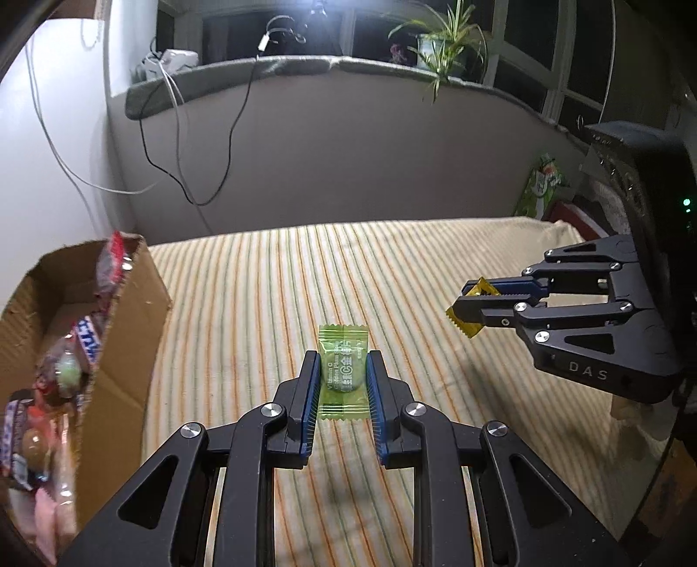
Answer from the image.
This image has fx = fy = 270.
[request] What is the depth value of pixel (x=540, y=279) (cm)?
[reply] 13.7
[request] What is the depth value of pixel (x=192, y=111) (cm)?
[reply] 37.1
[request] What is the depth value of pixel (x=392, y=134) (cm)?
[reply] 53.0
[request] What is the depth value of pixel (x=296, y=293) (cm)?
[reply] 20.8
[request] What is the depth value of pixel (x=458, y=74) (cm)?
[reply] 46.6
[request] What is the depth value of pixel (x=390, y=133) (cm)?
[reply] 52.7
